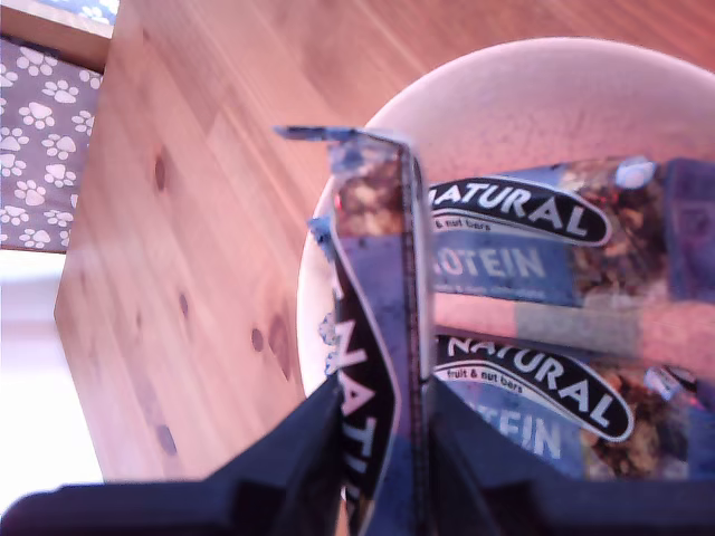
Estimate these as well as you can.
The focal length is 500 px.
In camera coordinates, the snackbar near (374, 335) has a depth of 9.8 centimeters.
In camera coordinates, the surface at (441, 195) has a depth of 16.3 centimeters.
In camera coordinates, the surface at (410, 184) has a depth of 9.8 centimeters.
